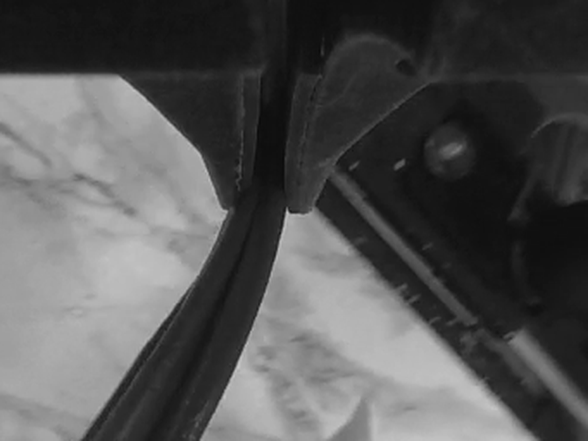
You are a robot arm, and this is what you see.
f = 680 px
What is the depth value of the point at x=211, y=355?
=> 0.108 m
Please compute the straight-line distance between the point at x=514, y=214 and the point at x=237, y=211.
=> 0.295 m
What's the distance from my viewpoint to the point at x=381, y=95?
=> 0.088 m
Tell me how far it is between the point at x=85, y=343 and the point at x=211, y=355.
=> 0.182 m
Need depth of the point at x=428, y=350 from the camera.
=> 0.353 m
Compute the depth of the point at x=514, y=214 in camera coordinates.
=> 0.389 m
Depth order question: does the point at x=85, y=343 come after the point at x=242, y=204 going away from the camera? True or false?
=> true
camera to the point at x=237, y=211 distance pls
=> 0.124 m
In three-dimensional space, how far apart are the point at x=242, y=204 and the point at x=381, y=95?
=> 0.044 m
